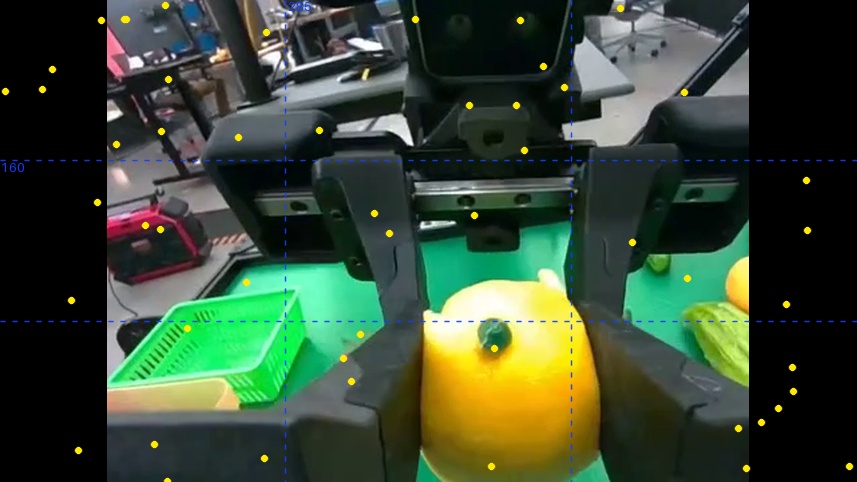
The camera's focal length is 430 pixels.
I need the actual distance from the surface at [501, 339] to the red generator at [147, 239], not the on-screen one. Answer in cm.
289.5

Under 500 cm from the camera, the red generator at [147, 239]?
Yes

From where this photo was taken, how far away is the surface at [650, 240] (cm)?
13.6

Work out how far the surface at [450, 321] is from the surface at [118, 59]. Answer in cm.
443.1

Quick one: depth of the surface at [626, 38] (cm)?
398.2

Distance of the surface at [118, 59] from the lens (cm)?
354.6

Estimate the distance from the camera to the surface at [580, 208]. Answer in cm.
13.3

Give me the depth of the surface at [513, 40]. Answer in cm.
13.1

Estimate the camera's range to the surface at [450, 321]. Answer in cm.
9.2

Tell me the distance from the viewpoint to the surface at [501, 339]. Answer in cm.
8.0

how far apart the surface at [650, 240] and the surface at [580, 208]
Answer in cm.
2.7

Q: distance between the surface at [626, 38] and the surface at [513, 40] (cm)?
467.3

